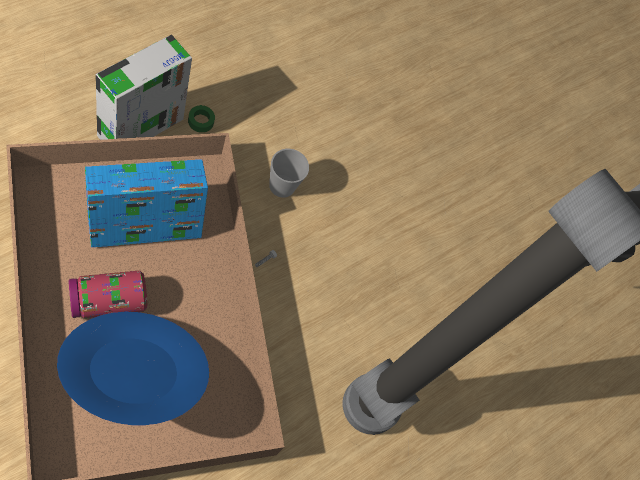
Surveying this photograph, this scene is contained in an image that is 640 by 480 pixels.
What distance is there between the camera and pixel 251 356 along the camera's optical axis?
4.938ft

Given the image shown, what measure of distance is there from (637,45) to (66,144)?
1377mm

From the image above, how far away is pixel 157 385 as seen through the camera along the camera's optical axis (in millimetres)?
1356

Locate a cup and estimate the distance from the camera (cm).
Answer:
(287, 170), 165.9 cm

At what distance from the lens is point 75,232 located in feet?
5.009

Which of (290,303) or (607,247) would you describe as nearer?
(607,247)

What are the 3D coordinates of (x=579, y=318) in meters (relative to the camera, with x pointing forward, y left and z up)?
(1.694, -0.524, -0.158)

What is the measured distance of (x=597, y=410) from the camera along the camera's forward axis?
5.309ft

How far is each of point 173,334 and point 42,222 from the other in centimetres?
32.8

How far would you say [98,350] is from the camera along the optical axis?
1.378 m

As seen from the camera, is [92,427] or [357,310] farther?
[357,310]

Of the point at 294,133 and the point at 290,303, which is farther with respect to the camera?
the point at 294,133

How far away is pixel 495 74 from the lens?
1.909 m

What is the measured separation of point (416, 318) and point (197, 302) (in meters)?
0.419

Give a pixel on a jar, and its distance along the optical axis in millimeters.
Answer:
[107,294], 1419 millimeters

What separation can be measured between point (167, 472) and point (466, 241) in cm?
74.3

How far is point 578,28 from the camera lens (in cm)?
202.7

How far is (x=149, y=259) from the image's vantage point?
1.537 metres

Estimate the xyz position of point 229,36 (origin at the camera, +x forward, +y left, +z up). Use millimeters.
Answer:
(1787, 193, 433)
